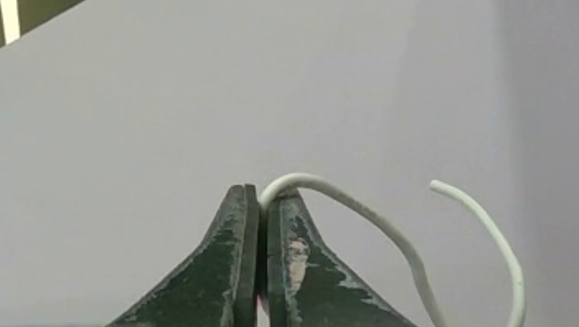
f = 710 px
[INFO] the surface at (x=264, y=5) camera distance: 841 millimetres
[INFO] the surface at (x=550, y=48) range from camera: 953 millimetres
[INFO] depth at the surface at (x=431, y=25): 906 millimetres
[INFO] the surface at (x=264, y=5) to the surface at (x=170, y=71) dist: 143 millimetres
